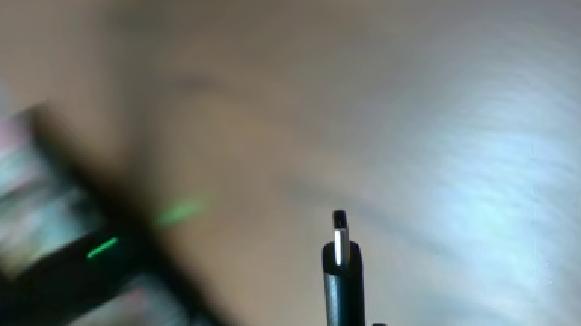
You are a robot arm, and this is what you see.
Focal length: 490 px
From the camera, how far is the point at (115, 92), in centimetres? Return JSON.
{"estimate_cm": 37.9}
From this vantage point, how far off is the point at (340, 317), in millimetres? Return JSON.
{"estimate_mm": 85}
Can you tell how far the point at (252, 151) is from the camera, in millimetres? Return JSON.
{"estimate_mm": 288}
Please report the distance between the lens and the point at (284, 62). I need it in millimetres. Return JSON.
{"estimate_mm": 246}
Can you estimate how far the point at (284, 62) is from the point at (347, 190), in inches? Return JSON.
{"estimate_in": 2.8}
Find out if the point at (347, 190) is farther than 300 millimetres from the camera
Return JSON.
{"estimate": false}
